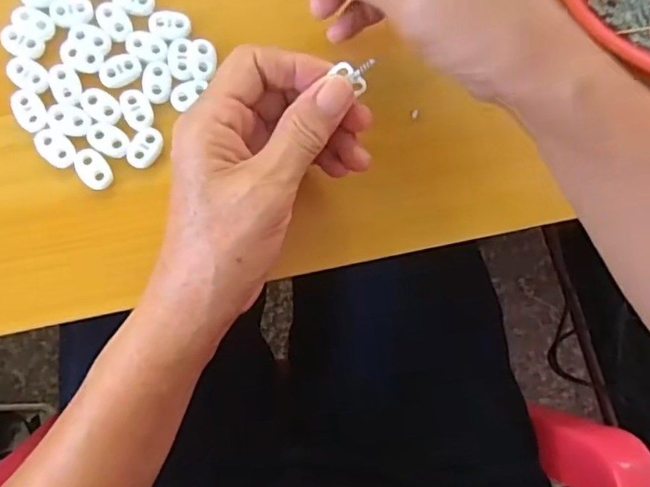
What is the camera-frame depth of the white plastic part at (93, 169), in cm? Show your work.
Edges: (80, 150), (105, 189)
Physical span parallel to the image plane ≈ 2.4 cm
Span in the image = √((105 - 80)² + (189 - 150)²) = 46 px
Focal length ≈ 580 px
Depth = focal length · physical span / span in the image = 580 · 2.4 / 46 = 30.3 cm
